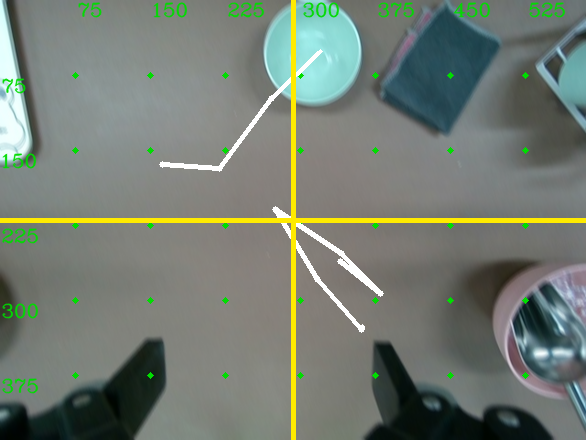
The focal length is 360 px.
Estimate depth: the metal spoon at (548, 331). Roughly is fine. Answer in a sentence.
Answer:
The metal spoon at (548, 331) lies at roughly 511 mm from the camera.
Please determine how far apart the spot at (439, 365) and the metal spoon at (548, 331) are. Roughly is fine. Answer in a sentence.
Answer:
The segment joining the spot at (439, 365) and the metal spoon at (548, 331) has a length of 167 mm.
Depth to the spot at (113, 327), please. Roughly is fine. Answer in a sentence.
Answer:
Relative to the camera, the spot at (113, 327) sits at a depth of 555 mm.
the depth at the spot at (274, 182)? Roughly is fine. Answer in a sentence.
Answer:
The spot at (274, 182) has a depth from the camera of 509 mm.
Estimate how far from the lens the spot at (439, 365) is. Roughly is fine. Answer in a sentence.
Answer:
The camera sees the spot at (439, 365) at a depth of 577 mm.
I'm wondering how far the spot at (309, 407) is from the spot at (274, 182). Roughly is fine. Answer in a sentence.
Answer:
The spot at (309, 407) lies at a distance from the spot at (274, 182) of about 380 mm.
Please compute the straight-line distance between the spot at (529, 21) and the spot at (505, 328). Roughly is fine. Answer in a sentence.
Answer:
From the spot at (529, 21) to the spot at (505, 328) it is 413 mm.
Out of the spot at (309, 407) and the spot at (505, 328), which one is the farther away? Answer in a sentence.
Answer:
Looking at the spot at (309, 407) and the spot at (505, 328), the one further back is the spot at (309, 407).
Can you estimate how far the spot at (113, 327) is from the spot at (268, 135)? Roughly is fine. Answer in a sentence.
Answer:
The spot at (113, 327) lies at a distance from the spot at (268, 135) of about 385 mm.
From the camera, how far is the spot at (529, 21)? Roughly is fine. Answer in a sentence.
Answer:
The range from the camera to the spot at (529, 21) is 467 mm.
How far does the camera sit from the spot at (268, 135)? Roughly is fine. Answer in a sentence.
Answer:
The camera is separated from the spot at (268, 135) by 495 mm.
